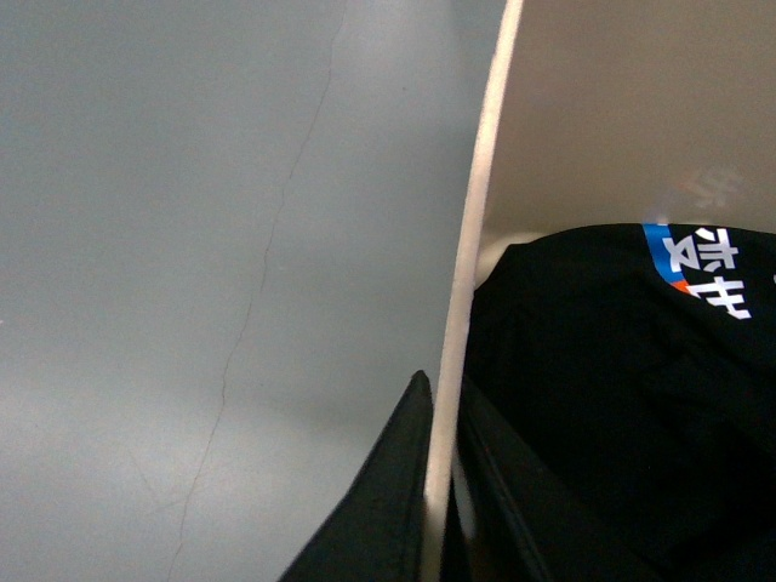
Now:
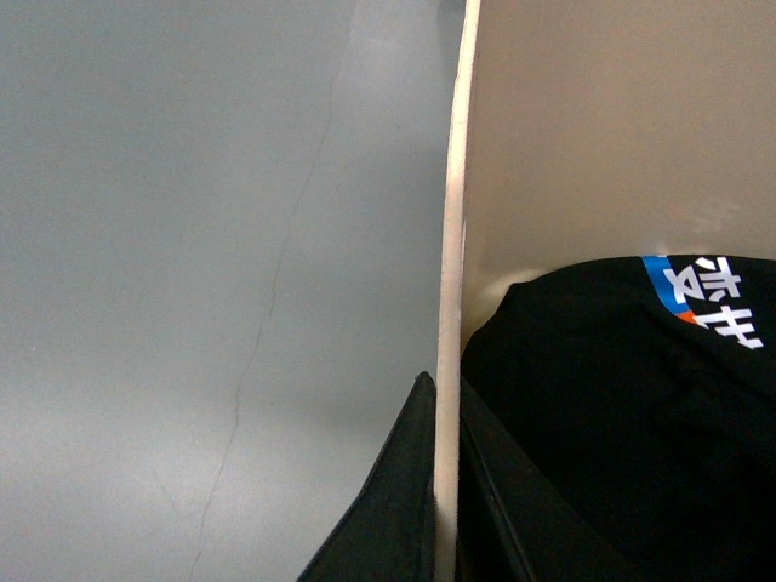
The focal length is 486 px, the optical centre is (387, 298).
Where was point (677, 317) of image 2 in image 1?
[671, 285]
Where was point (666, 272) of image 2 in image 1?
[665, 240]
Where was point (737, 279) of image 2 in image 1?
[735, 251]
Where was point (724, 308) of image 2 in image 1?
[717, 279]
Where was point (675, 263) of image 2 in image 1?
[676, 232]
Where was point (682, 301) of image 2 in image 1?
[677, 270]
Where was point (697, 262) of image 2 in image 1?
[697, 232]
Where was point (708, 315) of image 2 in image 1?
[701, 285]
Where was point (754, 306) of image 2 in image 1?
[747, 278]
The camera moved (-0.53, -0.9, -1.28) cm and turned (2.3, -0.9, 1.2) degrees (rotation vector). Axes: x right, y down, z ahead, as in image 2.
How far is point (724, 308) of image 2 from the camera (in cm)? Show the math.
Match in image 1: (717, 279)
Lens distortion: small
Without the rotation = (717, 279) rotated by (-2.3, 0.9, -1.2) degrees = (728, 291)
Shift in y = 291 - 308 = -17 px
Pixels from centre = 291 - 298 = -7 px
Depth = (focal length · move down - pixels from centre · move ahead) / shift = (486 · (-0.9) - (-7) · (-1.28)) / (-17) = (-437.4 - 8.96) / (-17) = -446.36 / (-17) = 26.3 cm
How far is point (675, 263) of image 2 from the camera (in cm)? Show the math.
Match in image 1: (676, 232)
Lens distortion: small
Without the rotation = (676, 232) rotated by (-2.3, 0.9, -1.2) degrees = (684, 245)
Shift in y = 245 - 263 = -18 px
Pixels from centre = 245 - 298 = -53 px
Depth = (focal length · move down - pixels from centre · move ahead) / shift = (486 · (-0.9) - (-53) · (-1.28)) / (-18) = (-437.4 - 67.84) / (-18) = -505.24 / (-18) = 28.1 cm
